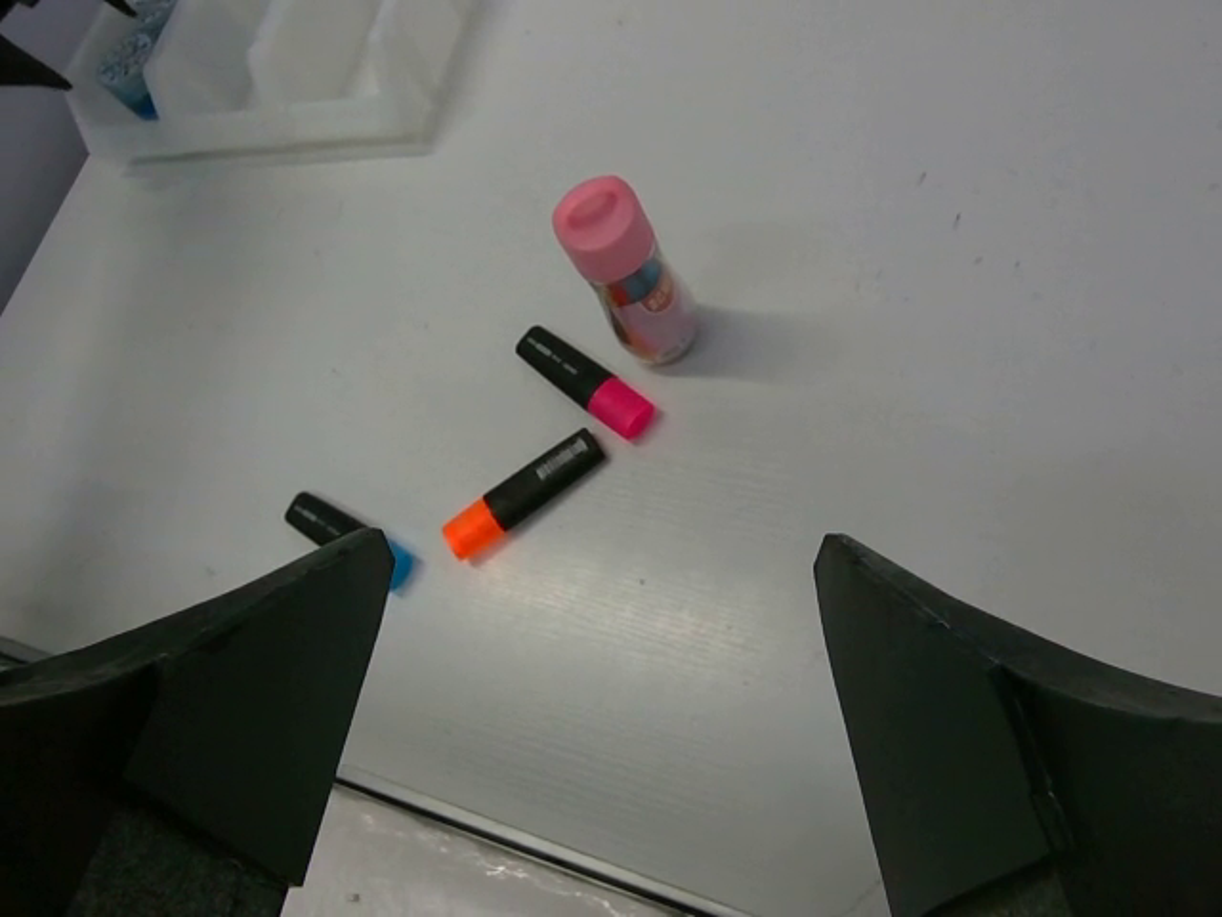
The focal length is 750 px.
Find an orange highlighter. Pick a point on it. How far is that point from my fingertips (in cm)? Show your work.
Where the fingertips would meet: at (598, 549), depth ~ 14.9 cm
Orange highlighter: at (569, 459), depth ~ 43.0 cm
Ahead = object depth - fingertip depth = 43.0 - 14.9 = 28.1 cm
Right of the fingertips ~ -2.7 cm
Down from the fingertips ~ -1.5 cm
Straight-line distance = sqrt(ahead**2 + right**2 + down**2) = sqrt(28.1**2 + (-2.7)**2 + (-1.5)**2) = 28.3 cm
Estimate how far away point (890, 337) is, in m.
0.41
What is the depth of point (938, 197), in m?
0.43
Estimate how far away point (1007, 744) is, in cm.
7.4
